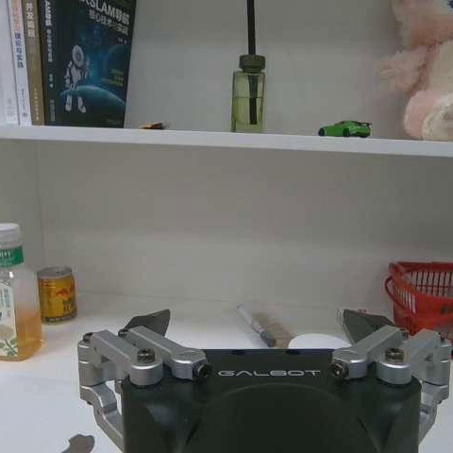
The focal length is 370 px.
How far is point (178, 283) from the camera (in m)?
0.79
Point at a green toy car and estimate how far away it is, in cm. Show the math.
Pixel: (343, 129)
Opposite edges: (319, 129), (371, 129)
Apparent size = 371 - 319 = 52 px
True size ≈ 7.8 cm
Distance from the camera = focal length · true size / apparent size = 370 · 7.8 / 52 = 55.5 cm
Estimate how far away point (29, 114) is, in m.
0.54
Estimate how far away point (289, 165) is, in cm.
71.6
